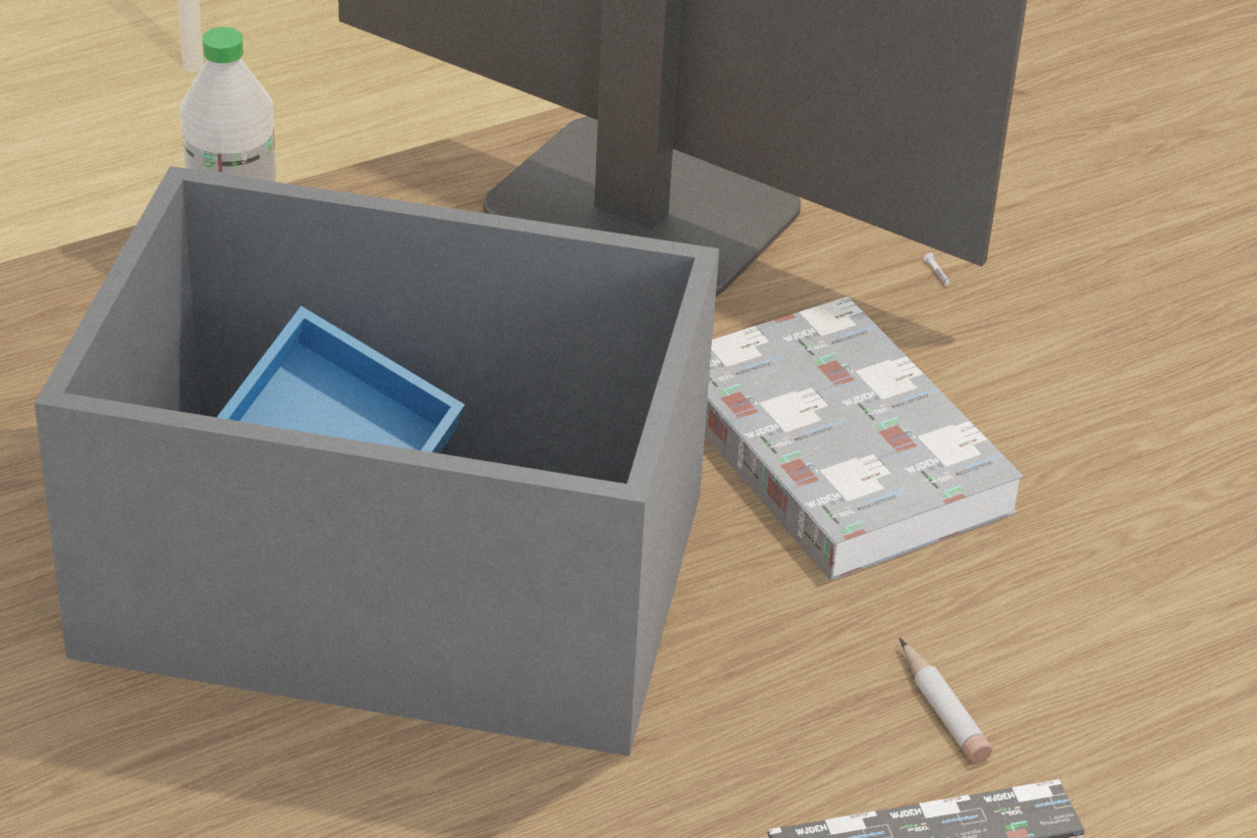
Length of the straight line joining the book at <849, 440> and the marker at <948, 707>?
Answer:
approx. 0.25 meters
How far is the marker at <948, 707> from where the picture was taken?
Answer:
approx. 1.81 meters
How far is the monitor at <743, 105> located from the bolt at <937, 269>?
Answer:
approx. 0.21 meters
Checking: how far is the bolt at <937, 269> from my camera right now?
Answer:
approx. 2.19 meters
